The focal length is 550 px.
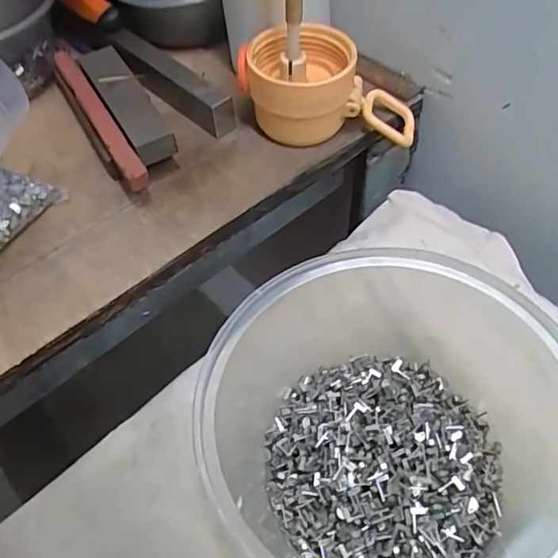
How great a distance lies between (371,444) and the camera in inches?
9.39

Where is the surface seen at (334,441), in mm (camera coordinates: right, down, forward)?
(25, 72, 243)

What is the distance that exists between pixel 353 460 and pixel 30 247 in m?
0.21

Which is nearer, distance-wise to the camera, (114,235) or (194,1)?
(114,235)

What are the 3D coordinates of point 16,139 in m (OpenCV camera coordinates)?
(-0.175, -0.093, 0.365)

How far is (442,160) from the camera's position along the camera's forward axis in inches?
15.78

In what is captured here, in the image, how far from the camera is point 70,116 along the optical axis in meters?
0.38

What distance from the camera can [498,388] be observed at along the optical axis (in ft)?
0.80

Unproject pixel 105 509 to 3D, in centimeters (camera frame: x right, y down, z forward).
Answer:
(-7.9, 10.5, 24.9)

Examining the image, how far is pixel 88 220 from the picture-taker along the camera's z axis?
1.059ft

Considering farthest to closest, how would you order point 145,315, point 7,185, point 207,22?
point 207,22 > point 145,315 > point 7,185

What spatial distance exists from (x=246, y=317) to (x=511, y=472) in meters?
0.13

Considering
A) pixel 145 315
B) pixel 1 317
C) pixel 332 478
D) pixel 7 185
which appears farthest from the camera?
pixel 145 315

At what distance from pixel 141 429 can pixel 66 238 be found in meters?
0.12

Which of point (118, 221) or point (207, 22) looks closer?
point (118, 221)

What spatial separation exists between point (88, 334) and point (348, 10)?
30.6 cm

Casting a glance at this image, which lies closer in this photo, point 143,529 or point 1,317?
point 143,529

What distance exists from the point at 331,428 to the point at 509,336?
0.281 ft

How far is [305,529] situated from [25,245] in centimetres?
21.3

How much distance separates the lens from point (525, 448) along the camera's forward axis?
0.759 feet

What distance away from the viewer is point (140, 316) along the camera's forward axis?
0.34 metres

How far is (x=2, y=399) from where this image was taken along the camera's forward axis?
27.6cm

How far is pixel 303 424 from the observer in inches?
9.97
